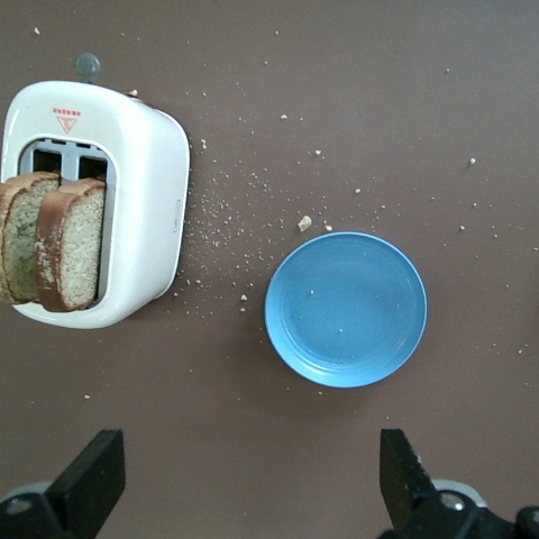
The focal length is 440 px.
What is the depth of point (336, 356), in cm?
56.3
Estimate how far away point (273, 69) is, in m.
0.504
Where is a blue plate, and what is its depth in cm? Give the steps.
Location: (346, 302)
Edge pixels: (265, 309), (426, 309)
Apparent span = 426 - 265 = 161 px
True span ~ 19.7 cm
Depth = focal length * true span / apparent span = 440 * 19.7 / 161 = 53.8 cm
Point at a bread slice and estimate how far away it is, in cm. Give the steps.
Location: (69, 233)
Edge pixels: (63, 311), (72, 183)
Apparent span = sqrt((72 - 63)**2 + (311 - 183)**2) = 128 px
True span ~ 10.2 cm
Depth = focal length * true span / apparent span = 440 * 10.2 / 128 = 35.1 cm
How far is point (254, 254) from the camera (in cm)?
54.8
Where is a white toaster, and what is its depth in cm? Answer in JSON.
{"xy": [81, 129], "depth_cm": 37.0}
